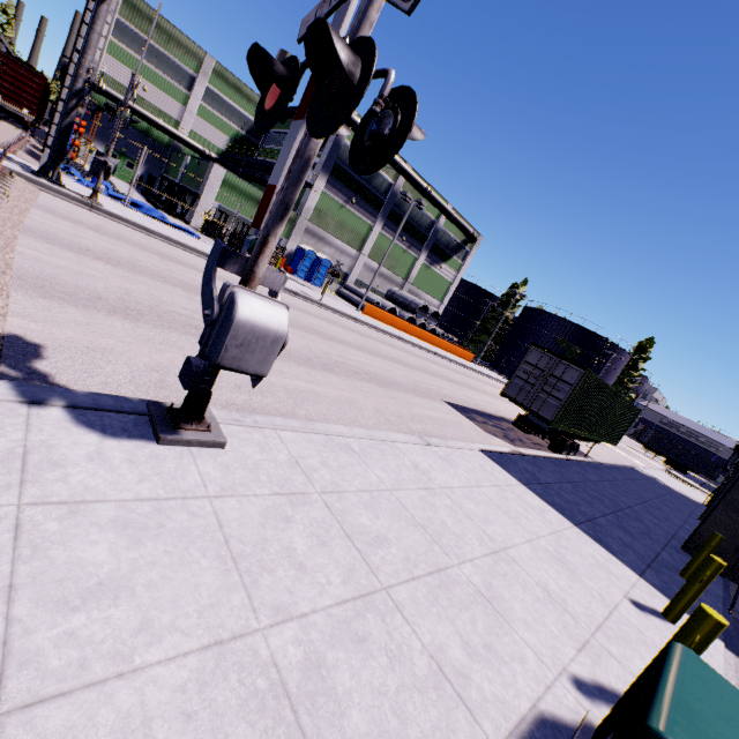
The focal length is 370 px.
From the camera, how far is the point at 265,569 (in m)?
2.87

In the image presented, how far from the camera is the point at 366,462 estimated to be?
18.0ft

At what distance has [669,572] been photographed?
25.6ft

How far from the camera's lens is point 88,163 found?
35812 millimetres

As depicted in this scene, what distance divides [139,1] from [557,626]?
51.0m

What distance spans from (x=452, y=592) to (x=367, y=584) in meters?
1.03

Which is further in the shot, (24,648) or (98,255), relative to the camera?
(98,255)

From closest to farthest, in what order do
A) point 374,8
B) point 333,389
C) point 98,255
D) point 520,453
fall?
point 374,8 < point 333,389 < point 98,255 < point 520,453

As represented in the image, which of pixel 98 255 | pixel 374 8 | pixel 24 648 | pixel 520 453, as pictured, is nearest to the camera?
pixel 24 648

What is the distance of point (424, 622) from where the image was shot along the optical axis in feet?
10.4

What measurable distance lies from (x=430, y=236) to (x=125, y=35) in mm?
34262

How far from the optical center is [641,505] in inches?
529

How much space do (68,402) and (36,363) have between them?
134 centimetres

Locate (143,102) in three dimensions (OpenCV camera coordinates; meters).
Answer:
(-22.03, -26.09, 36.06)

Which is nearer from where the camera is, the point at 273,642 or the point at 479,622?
the point at 273,642

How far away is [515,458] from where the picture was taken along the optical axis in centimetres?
1037

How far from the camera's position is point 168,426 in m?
3.75

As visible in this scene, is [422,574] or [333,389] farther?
[333,389]

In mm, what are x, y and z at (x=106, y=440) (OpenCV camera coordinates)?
(-2347, 634, 3301)

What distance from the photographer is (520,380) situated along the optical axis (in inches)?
564

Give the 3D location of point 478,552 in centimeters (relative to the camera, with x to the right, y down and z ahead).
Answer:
(139, 233, 470)

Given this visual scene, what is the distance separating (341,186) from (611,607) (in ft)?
120

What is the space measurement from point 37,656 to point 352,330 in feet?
62.3
